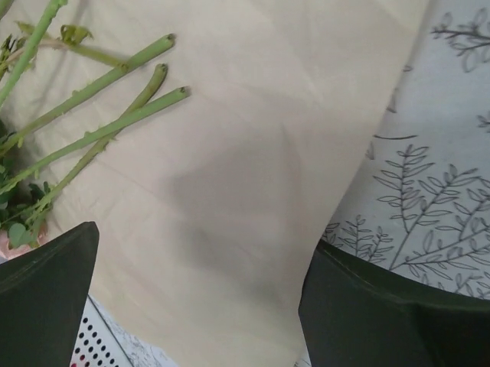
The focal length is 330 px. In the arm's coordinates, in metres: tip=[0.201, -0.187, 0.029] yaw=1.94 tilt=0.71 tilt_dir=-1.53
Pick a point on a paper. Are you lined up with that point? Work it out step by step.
Paper: pixel (210, 193)
Going straight down, the gripper lands at: (221, 203)
Gap right in the image ≈ -0.007 m
Gap up in the image ≈ 0.003 m
Image right, in the arm's axes = (cos(yaw), sin(yaw)) = (cos(1.94), sin(1.94)) = (-0.361, 0.933)
Image up, in the arm's axes = (-sin(yaw), cos(yaw)) = (-0.933, -0.361)
Move = gap right × image right + gap up × image up = -0.007 × (-0.361, 0.933) + 0.003 × (-0.933, -0.361) = (0.000, -0.008) m
Target = tip + move = (0.201, -0.187) + (0.000, -0.008) = (0.201, -0.195) m
Length of the move = √(0.000² + (-0.008)²) = 0.008 m
Lined up (within 0.02 m)? 0.008 < 0.02, so yes
